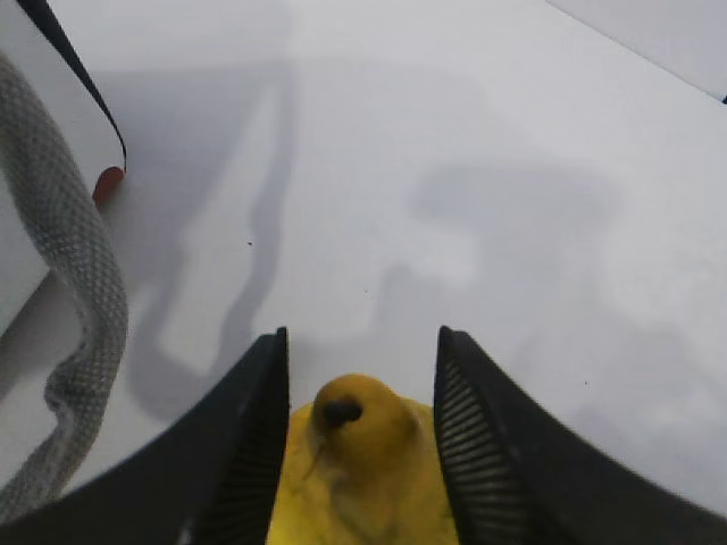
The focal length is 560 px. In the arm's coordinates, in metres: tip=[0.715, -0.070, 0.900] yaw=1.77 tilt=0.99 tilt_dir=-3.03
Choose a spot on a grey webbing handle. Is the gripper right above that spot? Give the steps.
Grey webbing handle: pixel (57, 210)
Spot straight below the gripper: (358, 374)
Gap right in the image ≈ -0.069 m
Gap up in the image ≈ 0.035 m
Image right, in the arm's axes = (cos(yaw), sin(yaw)) = (cos(1.77), sin(1.77)) = (-0.198, 0.980)
Image up, in the arm's axes = (-sin(yaw), cos(yaw)) = (-0.980, -0.198)
Move = gap right * image right + gap up * image up = -0.069 * (-0.198, 0.980) + 0.035 * (-0.980, -0.198) = (-0.021, -0.075) m
New position = tip + move = (0.715, -0.070) + (-0.021, -0.075) = (0.694, -0.145) m
Distance to move = sqrt((-0.021)^2 + (-0.075)^2) = 0.078 m
Lined up (within 0.02 m)? 0.078 >= 0.02, so no
